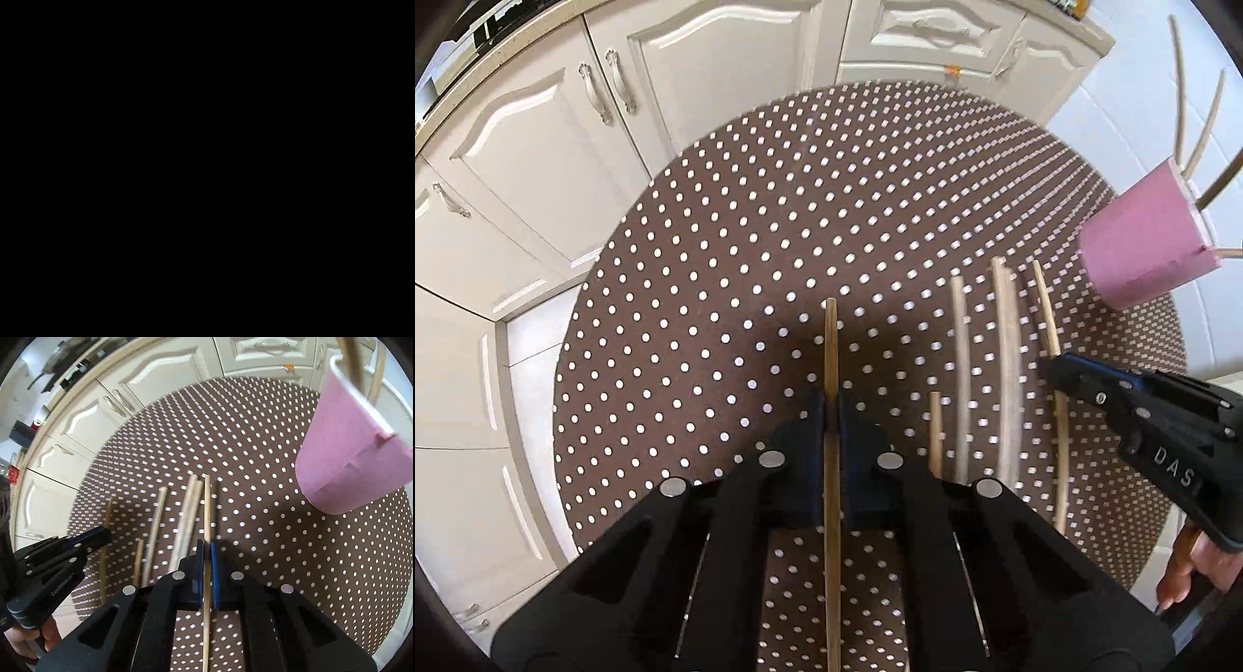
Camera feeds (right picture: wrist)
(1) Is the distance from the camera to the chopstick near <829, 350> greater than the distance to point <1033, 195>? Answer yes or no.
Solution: no
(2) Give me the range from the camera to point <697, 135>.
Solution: 19.7 in
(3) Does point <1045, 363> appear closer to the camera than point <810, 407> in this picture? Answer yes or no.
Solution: no
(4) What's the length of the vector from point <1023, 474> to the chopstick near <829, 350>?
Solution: 4.9 in
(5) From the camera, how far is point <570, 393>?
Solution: 4.6 in
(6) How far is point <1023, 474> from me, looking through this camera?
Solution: 5.3 in
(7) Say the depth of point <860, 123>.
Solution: 7.1 in
